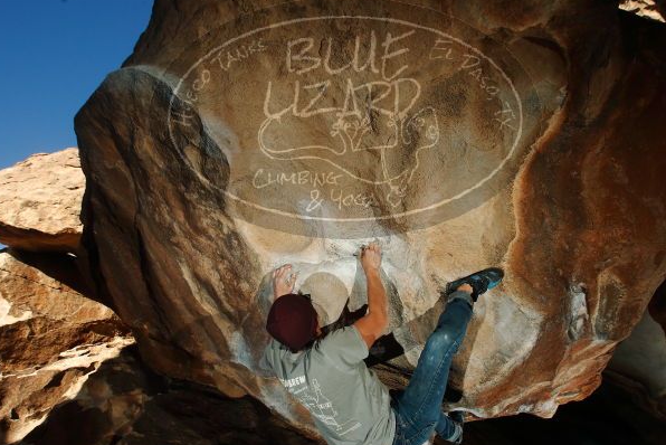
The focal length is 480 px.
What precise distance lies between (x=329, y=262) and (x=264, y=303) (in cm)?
37

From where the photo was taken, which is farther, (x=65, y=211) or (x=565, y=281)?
(x=65, y=211)

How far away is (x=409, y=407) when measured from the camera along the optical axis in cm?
222

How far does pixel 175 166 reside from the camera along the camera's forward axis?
209cm

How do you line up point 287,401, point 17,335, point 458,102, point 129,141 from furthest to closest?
point 17,335, point 287,401, point 129,141, point 458,102

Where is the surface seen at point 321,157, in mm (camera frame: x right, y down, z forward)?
(-46, -259, 1937)

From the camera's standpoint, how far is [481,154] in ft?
6.08

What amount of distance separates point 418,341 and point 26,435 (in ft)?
8.35

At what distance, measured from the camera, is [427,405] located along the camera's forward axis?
220 cm

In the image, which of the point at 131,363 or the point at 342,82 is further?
the point at 131,363

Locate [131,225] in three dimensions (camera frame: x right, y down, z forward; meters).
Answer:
(-1.03, 0.02, 2.49)

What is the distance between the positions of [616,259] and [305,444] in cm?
208

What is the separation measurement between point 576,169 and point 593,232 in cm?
30

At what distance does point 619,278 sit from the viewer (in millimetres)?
2154

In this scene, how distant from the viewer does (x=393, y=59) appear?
5.78 ft

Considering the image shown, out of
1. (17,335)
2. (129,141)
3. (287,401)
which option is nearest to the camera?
(129,141)

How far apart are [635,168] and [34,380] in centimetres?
397

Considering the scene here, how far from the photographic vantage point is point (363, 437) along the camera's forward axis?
2.15 m

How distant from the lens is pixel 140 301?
2.73 metres

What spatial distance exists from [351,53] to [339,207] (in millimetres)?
607

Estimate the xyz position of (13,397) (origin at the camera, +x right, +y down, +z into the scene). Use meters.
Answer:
(-2.22, 1.22, 3.38)

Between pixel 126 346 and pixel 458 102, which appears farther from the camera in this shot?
pixel 126 346

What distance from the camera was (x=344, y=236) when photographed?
2079 mm
